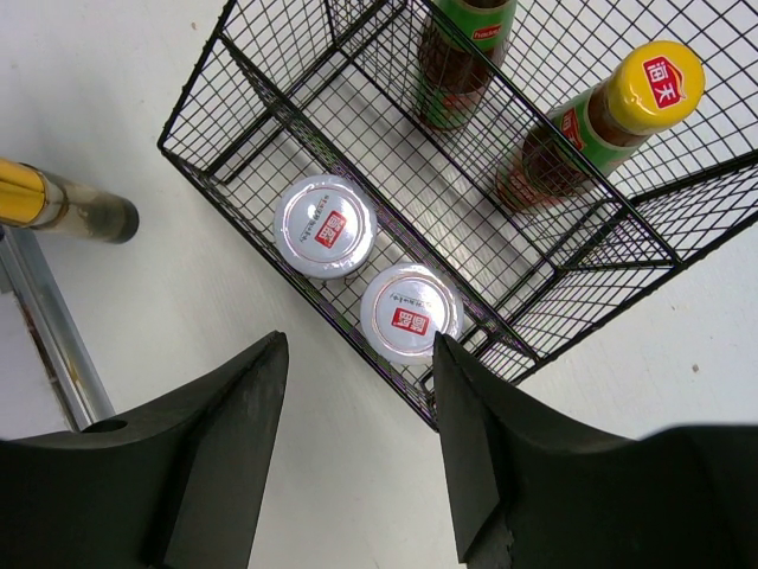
| side shift to align with the basket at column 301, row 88 | left: 5.7 cm |
| approach-axis distance from fingertips to the lid at column 409, row 302 | 8.4 cm |
| end effector to the basket axial | 27.3 cm |
